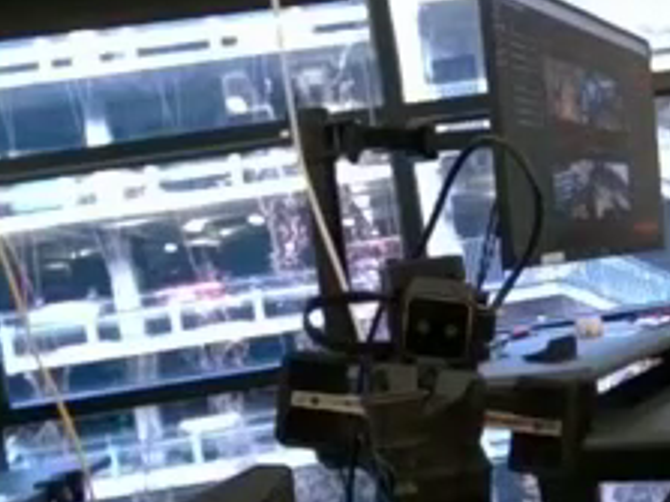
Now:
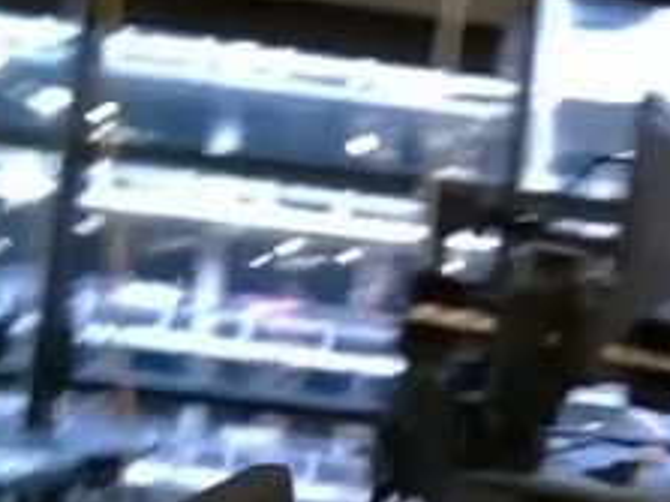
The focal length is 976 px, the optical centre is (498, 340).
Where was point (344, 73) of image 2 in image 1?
[196, 36]
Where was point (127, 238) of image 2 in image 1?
[25, 262]
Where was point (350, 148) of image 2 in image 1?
[224, 111]
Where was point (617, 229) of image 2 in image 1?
[493, 114]
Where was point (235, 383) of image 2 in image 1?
[180, 374]
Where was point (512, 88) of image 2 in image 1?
[368, 6]
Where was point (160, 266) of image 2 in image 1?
[68, 281]
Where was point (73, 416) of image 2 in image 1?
[24, 450]
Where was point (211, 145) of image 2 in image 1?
[82, 145]
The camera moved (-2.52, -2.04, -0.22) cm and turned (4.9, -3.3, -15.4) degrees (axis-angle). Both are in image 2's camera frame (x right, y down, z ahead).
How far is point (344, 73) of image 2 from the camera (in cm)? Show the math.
In image 1: (196, 36)
Lens distortion: small
Without the rotation = (196, 36) rotated by (-4.9, 3.3, 15.4) degrees = (339, 69)
Shift in x = 339 - 344 = -5 px, too small to triangulate
Depth by eye ≈ 348.4 cm
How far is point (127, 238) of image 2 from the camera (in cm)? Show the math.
In image 1: (25, 262)
Lens distortion: small
Without the rotation = (25, 262) rotated by (-4.9, 3.3, 15.4) degrees = (121, 234)
Shift in x = 121 - 127 = -6 px, too small to triangulate
Depth by eye ≈ 352.2 cm
